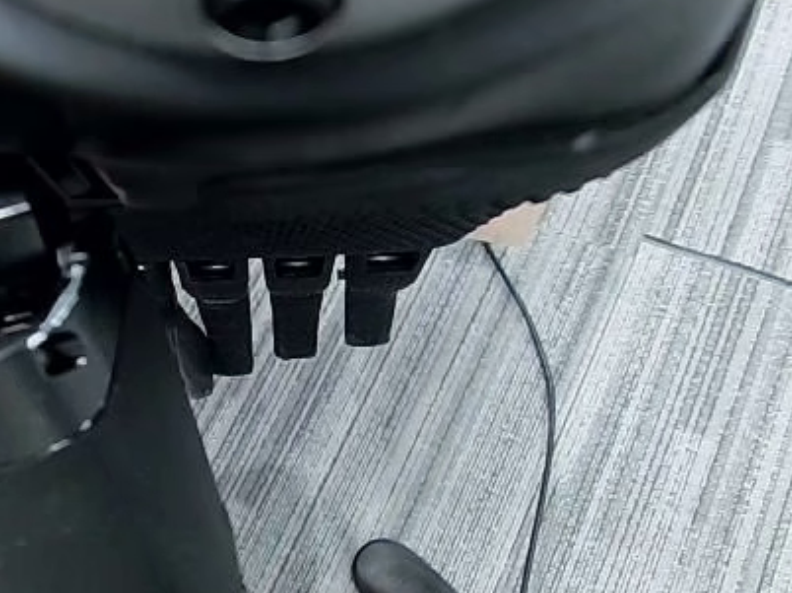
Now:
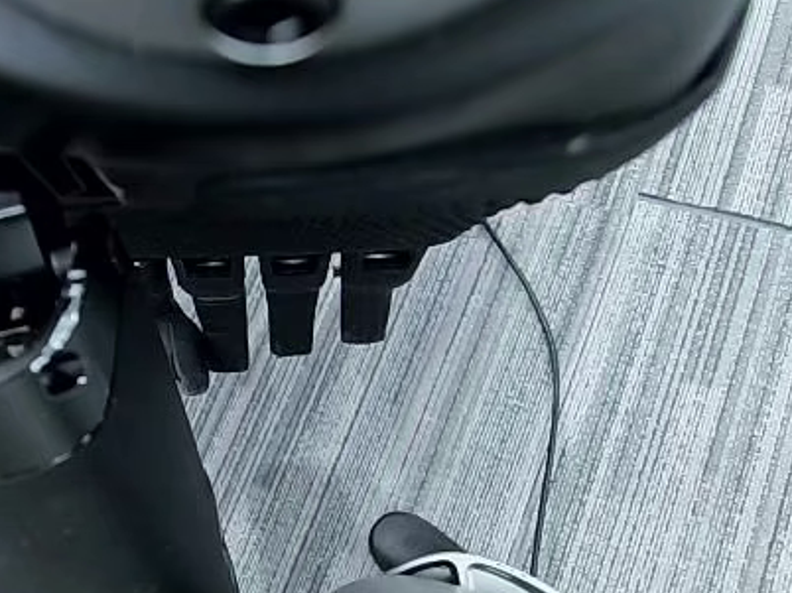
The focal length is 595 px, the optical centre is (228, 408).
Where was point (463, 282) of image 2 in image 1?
[465, 309]
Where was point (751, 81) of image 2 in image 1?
[761, 135]
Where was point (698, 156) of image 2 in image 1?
[704, 204]
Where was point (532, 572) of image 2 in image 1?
out of view
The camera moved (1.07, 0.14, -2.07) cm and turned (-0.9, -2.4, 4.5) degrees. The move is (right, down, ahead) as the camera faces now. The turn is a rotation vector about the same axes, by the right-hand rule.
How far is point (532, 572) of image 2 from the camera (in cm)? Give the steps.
Match in image 1: out of view, so can't triangulate
Depth ≈ 48.2 cm
